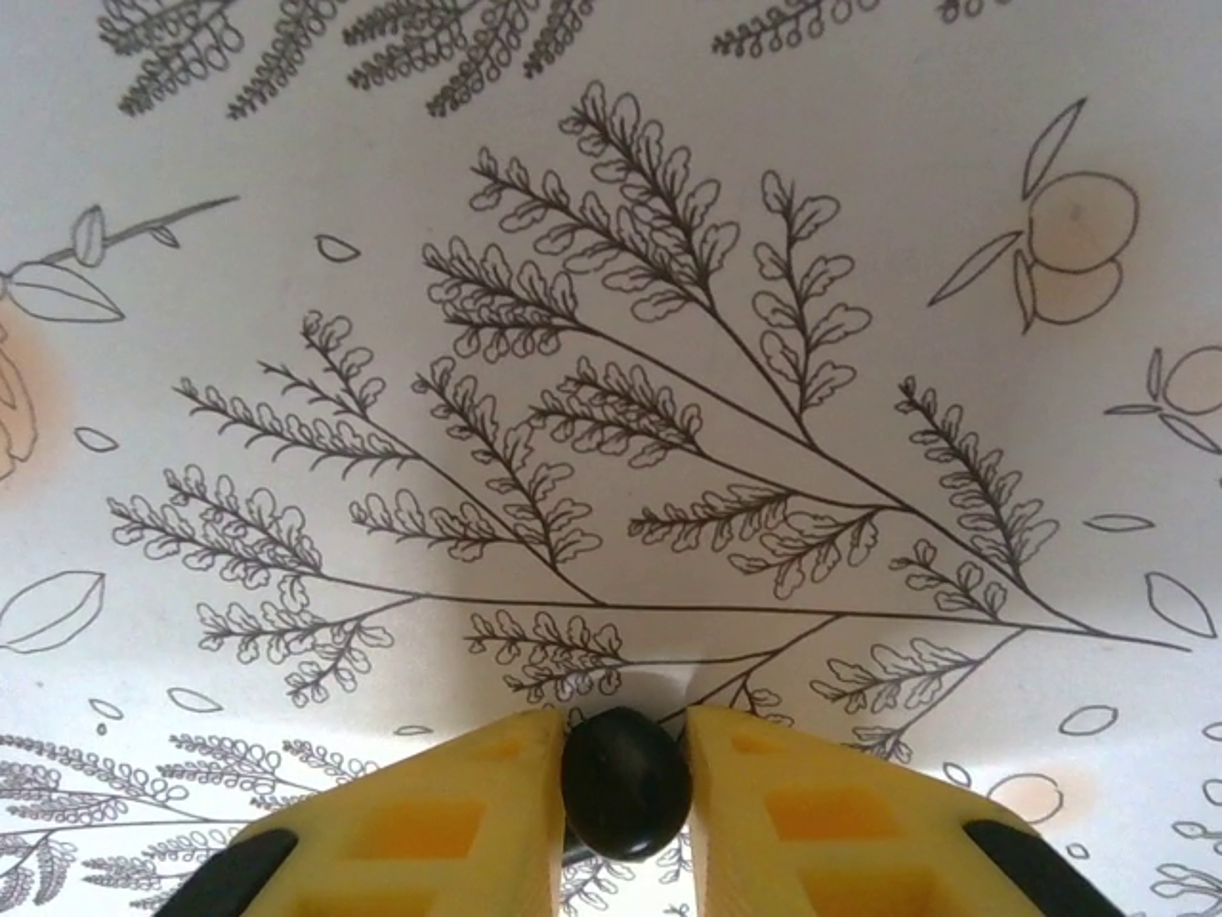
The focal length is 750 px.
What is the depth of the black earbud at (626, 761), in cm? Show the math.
Physical span ≈ 1.8 cm
Edges: (626, 707), (626, 860)
Span in pixels = 860 - 707 = 153 px
Distance = focal length · physical span / span in pixels = 750 · 1.8 / 153 = 8.8 cm
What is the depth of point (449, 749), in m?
0.078
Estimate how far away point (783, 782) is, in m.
0.072
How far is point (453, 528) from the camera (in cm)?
8.4
